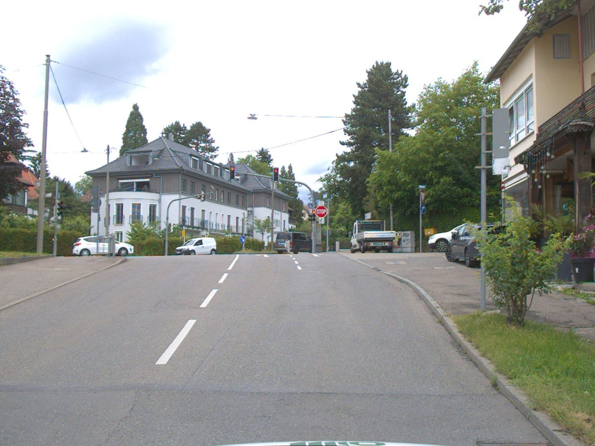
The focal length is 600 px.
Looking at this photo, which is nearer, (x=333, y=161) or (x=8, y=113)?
(x=8, y=113)

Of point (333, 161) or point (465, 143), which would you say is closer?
point (465, 143)

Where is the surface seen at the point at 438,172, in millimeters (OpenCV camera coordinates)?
(8835, -3014, 37580)

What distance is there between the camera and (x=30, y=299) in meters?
13.0

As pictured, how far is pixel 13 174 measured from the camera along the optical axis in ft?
82.3

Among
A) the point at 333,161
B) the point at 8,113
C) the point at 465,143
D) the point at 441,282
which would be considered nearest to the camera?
the point at 441,282

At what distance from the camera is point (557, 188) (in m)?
19.7

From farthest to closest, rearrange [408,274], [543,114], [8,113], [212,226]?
1. [212,226]
2. [8,113]
3. [543,114]
4. [408,274]

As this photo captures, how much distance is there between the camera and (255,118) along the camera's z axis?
1279 inches

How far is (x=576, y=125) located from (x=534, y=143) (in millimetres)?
5223

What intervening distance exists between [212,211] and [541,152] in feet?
207

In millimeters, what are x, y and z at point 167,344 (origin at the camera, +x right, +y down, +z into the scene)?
(-1712, 1523, 7940)

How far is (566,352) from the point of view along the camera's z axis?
607cm

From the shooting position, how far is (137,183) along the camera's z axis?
7299 cm

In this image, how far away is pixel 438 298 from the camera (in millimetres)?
12042

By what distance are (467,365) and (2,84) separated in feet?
78.9

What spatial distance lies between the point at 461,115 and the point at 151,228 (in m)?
42.8

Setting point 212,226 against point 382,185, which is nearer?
point 382,185

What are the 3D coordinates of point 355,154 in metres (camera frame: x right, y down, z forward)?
(5.28, -5.93, 54.43)

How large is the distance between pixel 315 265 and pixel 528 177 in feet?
27.4

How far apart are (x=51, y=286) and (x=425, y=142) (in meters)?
26.9

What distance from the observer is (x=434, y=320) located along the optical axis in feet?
32.8

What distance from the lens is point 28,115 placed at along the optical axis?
2491 cm
